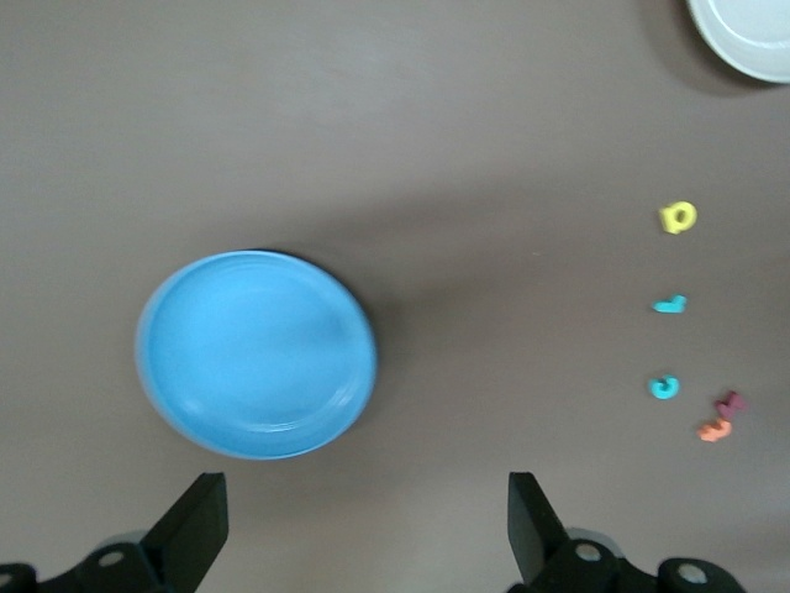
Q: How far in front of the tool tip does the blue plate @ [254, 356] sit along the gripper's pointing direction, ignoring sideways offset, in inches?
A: about 10.5 inches
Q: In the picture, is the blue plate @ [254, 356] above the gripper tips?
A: yes
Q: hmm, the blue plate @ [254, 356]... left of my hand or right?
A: left
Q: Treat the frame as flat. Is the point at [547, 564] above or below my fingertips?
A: below
